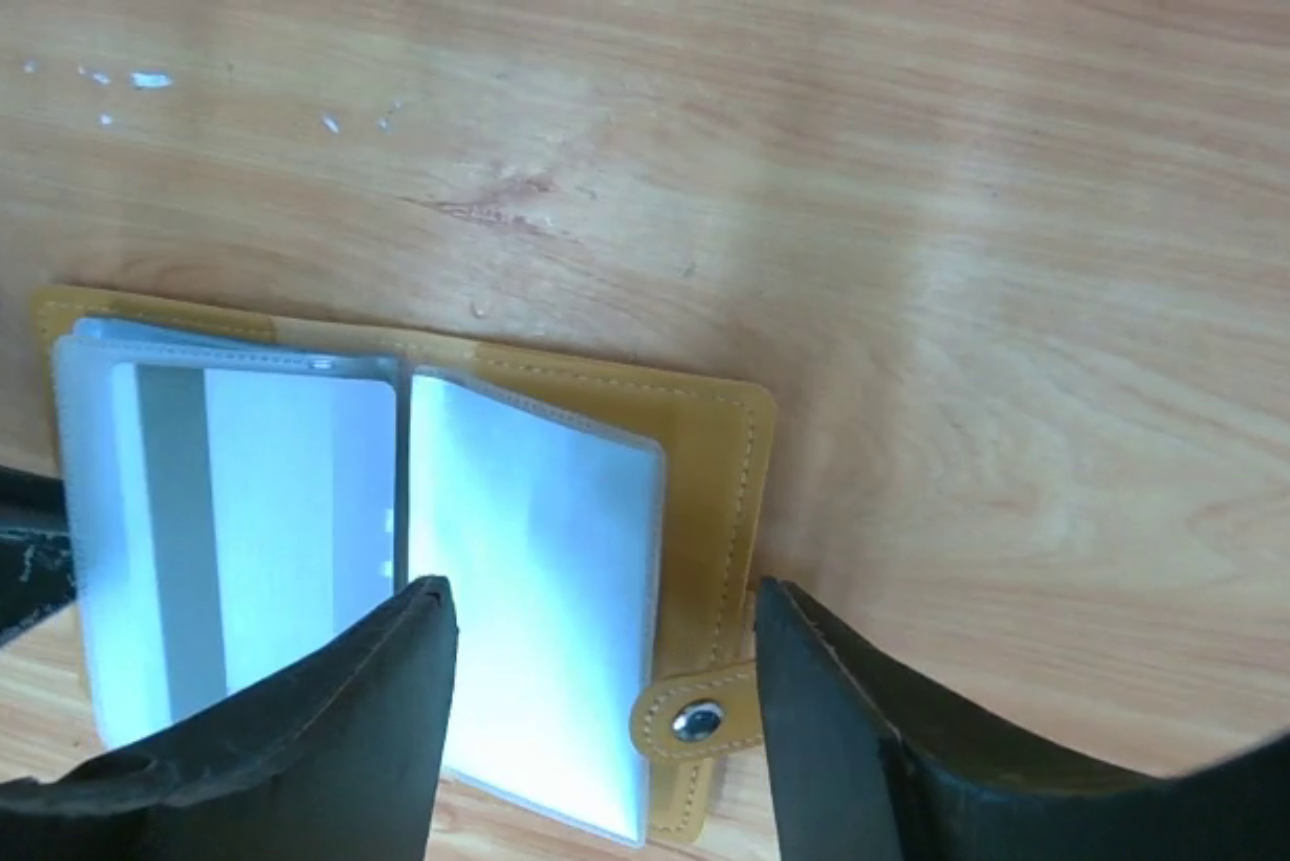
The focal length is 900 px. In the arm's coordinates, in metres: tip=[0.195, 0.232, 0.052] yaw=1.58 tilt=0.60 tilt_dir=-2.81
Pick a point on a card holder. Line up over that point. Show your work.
Card holder: pixel (700, 417)
Spot straight below the gripper: (589, 569)
Error right in the image ≈ 0.017 m
Error up in the image ≈ 0.024 m
Image right, in the arm's axes = (cos(yaw), sin(yaw)) = (cos(1.58), sin(1.58)) = (-0.009, 1.000)
Image up, in the arm's axes = (-sin(yaw), cos(yaw)) = (-1.000, -0.009)
Move = error right × image right + error up × image up = 0.017 × (-0.009, 1.000) + 0.024 × (-1.000, -0.009) = (-0.024, 0.017) m
Goal = tip + move = (0.195, 0.232) + (-0.024, 0.017) = (0.171, 0.249) m
Length of the move = √((-0.024)² + 0.017²) = 0.029 m
Lined up to begin with (within 0.02 m)? 0.029 ≥ 0.02, so no
